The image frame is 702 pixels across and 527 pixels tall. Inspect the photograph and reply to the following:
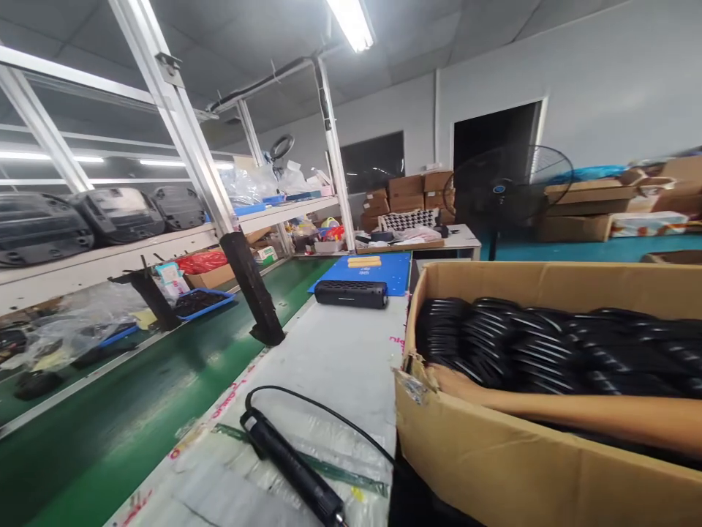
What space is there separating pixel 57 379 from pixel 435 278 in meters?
1.222

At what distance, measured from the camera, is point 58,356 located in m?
0.573

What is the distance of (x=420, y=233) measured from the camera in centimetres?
146.1

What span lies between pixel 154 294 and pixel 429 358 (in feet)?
2.790

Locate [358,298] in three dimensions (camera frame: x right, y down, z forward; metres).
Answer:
(0.015, 0.146, 0.753)

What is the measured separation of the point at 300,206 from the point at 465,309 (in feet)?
2.213

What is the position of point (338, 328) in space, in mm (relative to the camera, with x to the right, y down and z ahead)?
(-41, 244, 660)

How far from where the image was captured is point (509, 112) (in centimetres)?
300.6

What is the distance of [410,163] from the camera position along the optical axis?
3356 millimetres

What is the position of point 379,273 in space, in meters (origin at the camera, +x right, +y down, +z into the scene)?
(0.109, 0.061, 1.062)

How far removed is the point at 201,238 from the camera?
1.346 feet

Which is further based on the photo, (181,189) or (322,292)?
(322,292)

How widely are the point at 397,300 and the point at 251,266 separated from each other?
0.514 metres

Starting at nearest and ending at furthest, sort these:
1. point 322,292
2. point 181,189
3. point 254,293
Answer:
point 181,189, point 254,293, point 322,292

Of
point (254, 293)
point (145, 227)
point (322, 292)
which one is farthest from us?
point (322, 292)

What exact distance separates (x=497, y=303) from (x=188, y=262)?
1.348 metres

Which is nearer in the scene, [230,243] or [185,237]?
[185,237]

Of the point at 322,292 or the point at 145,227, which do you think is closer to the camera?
the point at 145,227

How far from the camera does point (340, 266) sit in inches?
47.06

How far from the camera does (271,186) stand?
921 mm

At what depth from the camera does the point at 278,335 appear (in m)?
0.593

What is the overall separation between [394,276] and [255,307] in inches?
25.11

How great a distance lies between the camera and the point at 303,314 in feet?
2.500
